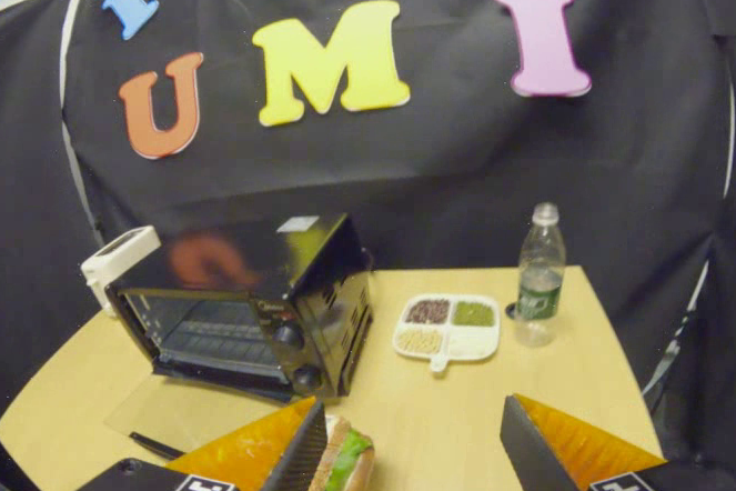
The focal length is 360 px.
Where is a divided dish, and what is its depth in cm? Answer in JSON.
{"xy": [450, 326], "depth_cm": 55.5}
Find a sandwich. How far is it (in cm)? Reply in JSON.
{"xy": [341, 473], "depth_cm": 24.4}
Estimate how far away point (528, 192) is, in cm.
72.7
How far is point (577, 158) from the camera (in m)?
0.672
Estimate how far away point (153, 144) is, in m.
0.719
